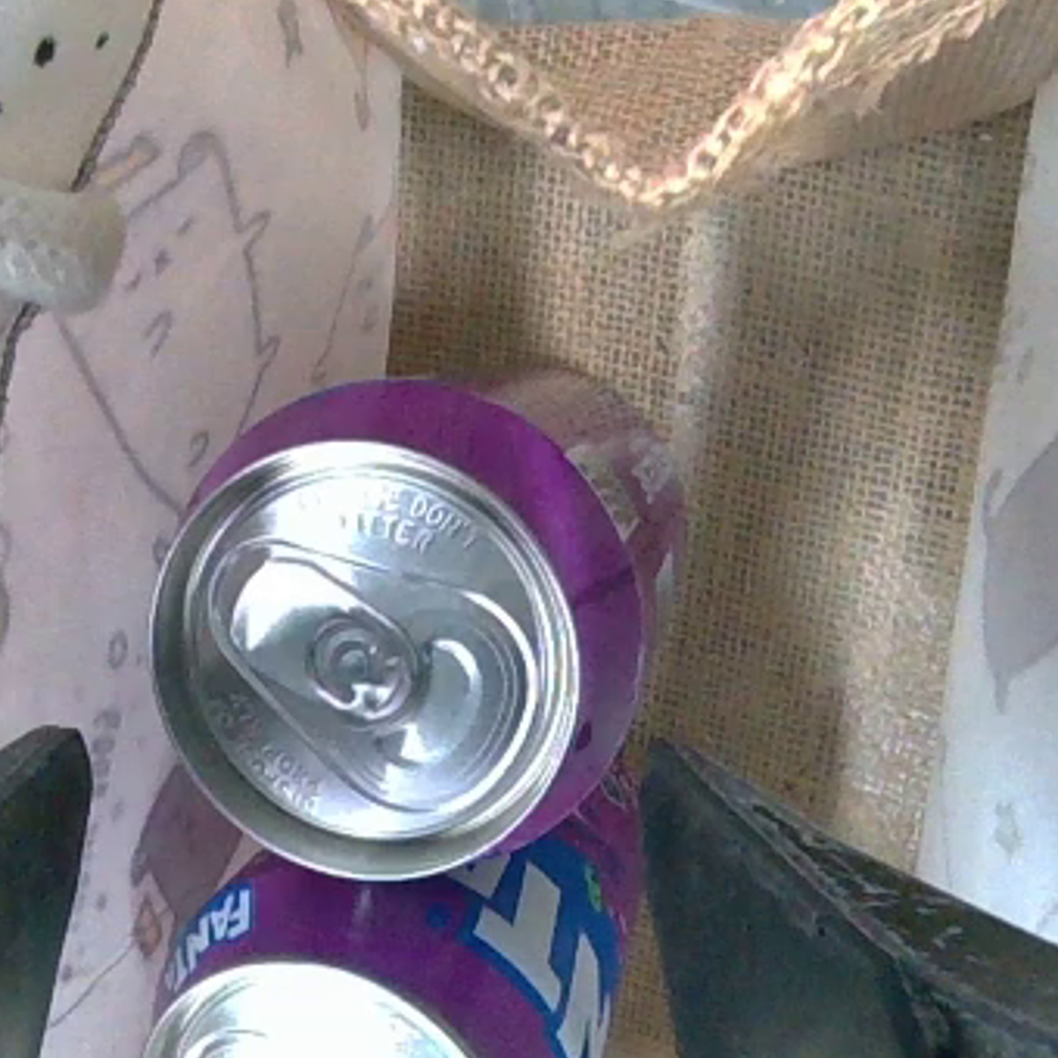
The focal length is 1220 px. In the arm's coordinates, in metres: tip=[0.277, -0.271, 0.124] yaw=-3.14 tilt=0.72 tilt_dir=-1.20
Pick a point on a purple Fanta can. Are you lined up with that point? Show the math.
Purple Fanta can: at (371, 1053)
Where the gripper would land if lowered vertically: (384, 764)
Error right in the image: about -0.001 m
Error up in the image: about -0.039 m
Image right, in the arm's axes = (cos(yaw), sin(yaw)) = (cos(-3.14), sin(-3.14)) = (-1.000, -0.002)
Image up, in the arm's axes = (-sin(yaw), cos(yaw)) = (0.002, -1.000)
Move = error right * image right + error up * image up = -0.001 * (-1.000, -0.002) + (-0.039) * (0.002, -1.000) = (0.001, 0.039) m
Target = tip + move = (0.277, -0.271) + (0.001, 0.039) = (0.278, -0.232) m
Distance to move = sqrt(0.001^2 + 0.039^2) = 0.039 m
Lined up (within 0.02 m)? 0.039 >= 0.02, so no
